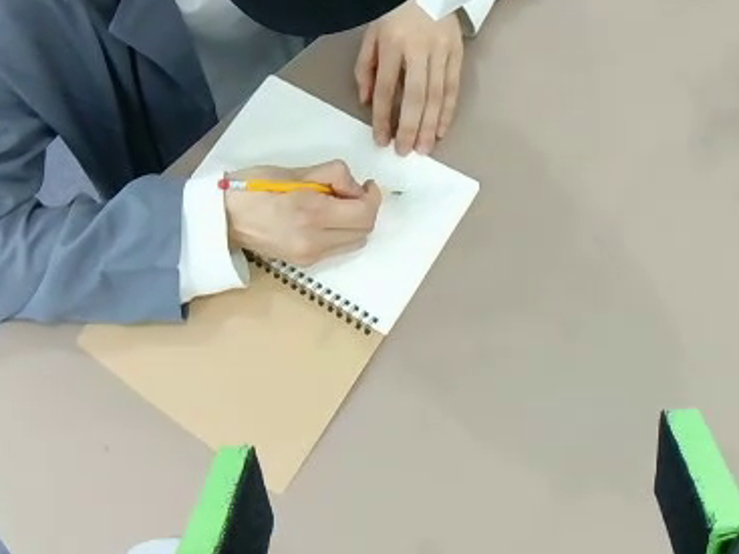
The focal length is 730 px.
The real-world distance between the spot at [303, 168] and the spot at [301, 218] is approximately 91 mm.
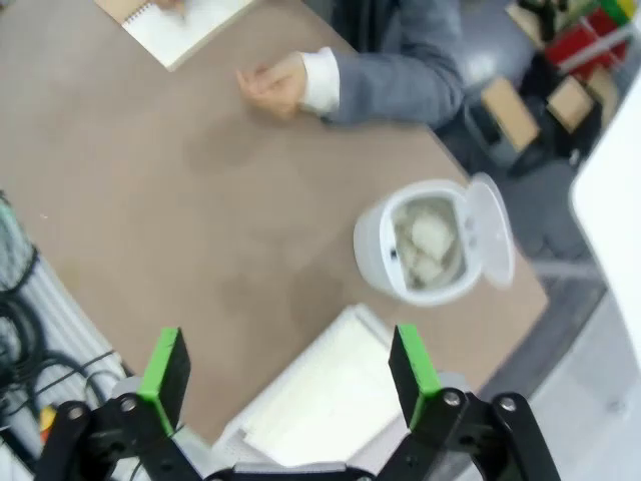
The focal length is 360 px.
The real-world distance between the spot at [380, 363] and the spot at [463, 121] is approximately 908 mm.
